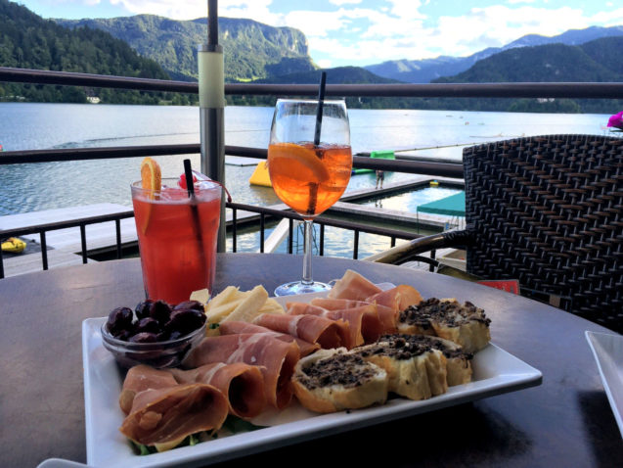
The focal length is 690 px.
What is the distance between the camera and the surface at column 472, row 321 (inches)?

23

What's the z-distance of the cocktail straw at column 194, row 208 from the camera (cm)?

68

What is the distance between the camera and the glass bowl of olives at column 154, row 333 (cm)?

53

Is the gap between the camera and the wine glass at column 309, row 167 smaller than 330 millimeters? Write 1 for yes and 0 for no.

0

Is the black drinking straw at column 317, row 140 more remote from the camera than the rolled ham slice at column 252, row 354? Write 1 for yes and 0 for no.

1

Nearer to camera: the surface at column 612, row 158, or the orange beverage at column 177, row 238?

orange beverage at column 177, row 238

